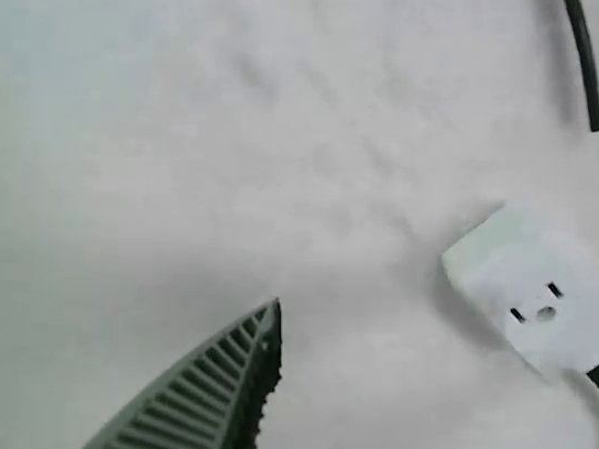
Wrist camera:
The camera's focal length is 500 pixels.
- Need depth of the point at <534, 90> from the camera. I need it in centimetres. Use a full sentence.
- The distance between the lens and the point at <534, 90> is 13.1 cm.
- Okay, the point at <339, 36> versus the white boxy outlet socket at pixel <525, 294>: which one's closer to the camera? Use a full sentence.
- Of the point at <339, 36> and the white boxy outlet socket at pixel <525, 294>, the lower depth value goes to the point at <339, 36>.
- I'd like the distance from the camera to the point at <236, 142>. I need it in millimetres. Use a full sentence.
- Along the camera's viewing axis, the point at <236, 142> is 130 mm out.
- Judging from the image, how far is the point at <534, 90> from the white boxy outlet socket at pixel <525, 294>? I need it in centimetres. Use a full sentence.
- The distance from the point at <534, 90> to the white boxy outlet socket at pixel <525, 294> is 6.3 cm.
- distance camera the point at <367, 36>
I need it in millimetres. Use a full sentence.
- In camera coordinates, the point at <367, 36> has a depth of 120 mm.
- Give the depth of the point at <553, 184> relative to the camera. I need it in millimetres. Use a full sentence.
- From where the picture was taken, the point at <553, 184> is about 144 mm away.
